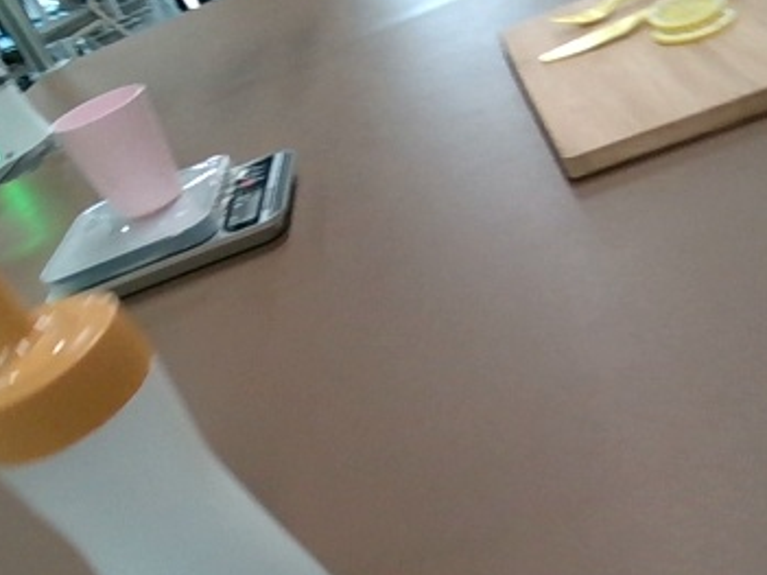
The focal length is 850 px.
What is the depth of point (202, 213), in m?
0.637
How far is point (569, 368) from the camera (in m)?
0.395
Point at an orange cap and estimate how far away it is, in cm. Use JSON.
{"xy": [53, 368], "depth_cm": 19.5}
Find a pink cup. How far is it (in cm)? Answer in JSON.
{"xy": [112, 134], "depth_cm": 61.6}
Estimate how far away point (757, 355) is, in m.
0.358
